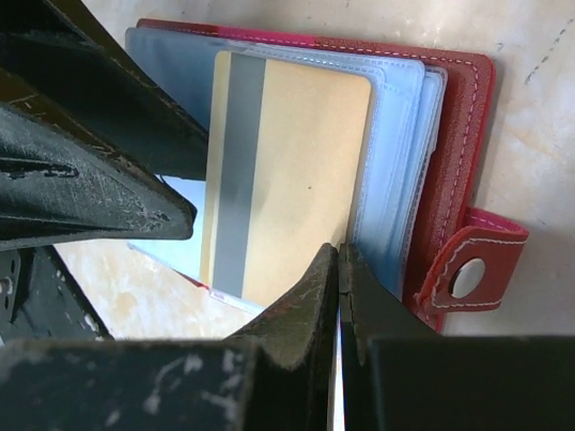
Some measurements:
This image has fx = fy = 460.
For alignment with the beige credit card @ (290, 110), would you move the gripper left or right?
left
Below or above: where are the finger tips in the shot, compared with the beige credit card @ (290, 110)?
below
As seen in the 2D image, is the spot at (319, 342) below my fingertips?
yes
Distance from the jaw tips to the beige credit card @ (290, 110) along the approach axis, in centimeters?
around 3.3 centimeters
